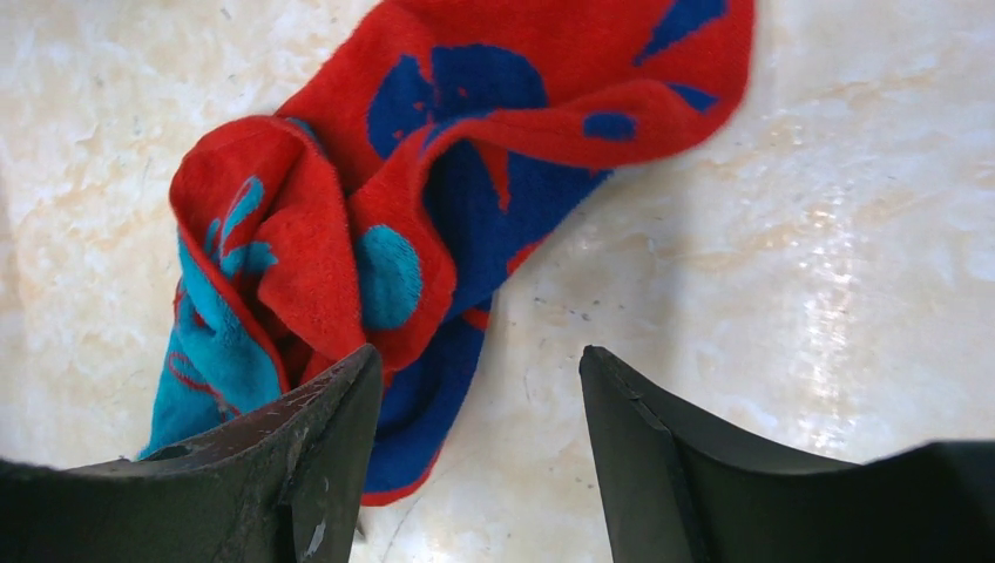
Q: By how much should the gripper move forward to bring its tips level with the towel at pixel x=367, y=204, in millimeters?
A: 75
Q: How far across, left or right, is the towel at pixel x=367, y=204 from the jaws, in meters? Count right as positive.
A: -0.048
